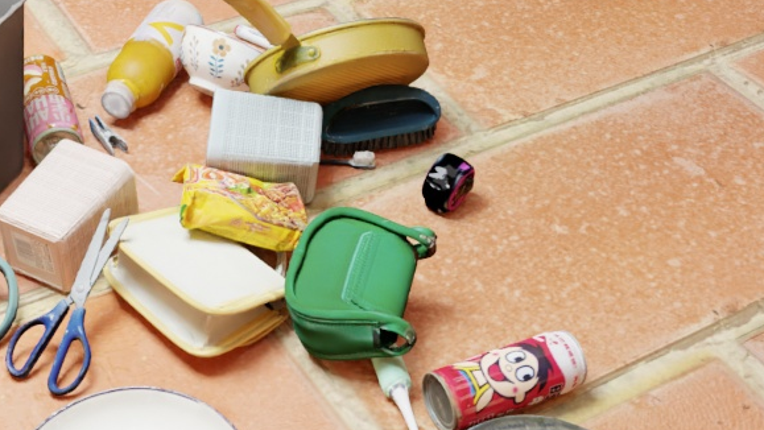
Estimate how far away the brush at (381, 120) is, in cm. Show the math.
Opposite edges: (321, 125), (441, 110)
Actual span across the line of sight ≈ 12.9 cm
Apparent span = √((441 − 321)² + (125 − 110)²) = 121 px
Focal length ≈ 1210 px
Distance from the camera = focal length × actual span / apparent span = 1210 × 12.9 / 121 = 129.0 cm
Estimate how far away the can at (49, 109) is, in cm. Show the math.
Opposite edges: (27, 57), (50, 152)
Actual span across the line of sight ≈ 10.5 cm
Apparent span = √((50 − 27)² + (152 − 57)²) = 98 px
Distance from the camera = focal length × actual span / apparent span = 1210 × 10.5 / 98 = 129.6 cm
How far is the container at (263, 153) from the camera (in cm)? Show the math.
Opposite edges: (208, 137), (320, 154)
Actual span across the line of sight ≈ 11.5 cm
Apparent span = √((320 − 208)² + (154 − 137)²) = 113 px
Distance from the camera = focal length × actual span / apparent span = 1210 × 11.5 / 113 = 123.1 cm
